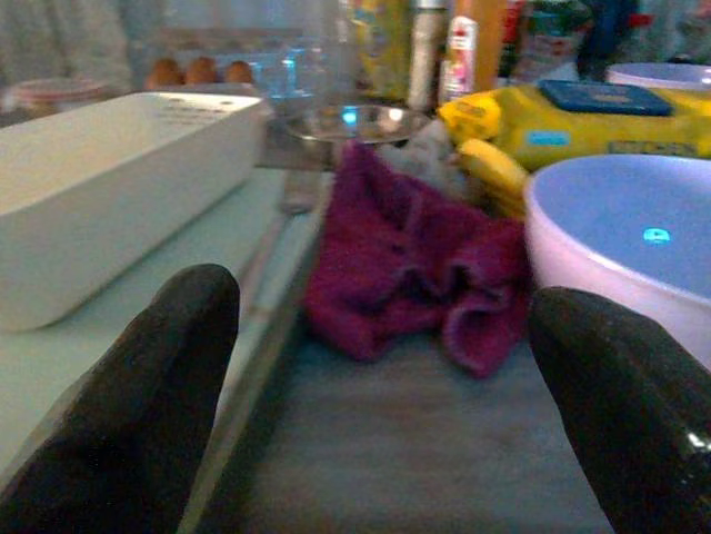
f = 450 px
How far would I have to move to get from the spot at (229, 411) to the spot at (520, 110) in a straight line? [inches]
11.6 in
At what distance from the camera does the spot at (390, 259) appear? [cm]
19.7 cm
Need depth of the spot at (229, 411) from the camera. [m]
0.129 m
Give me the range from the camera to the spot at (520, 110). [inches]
12.9 in
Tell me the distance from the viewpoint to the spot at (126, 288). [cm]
17.4 cm
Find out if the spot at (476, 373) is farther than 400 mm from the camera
no
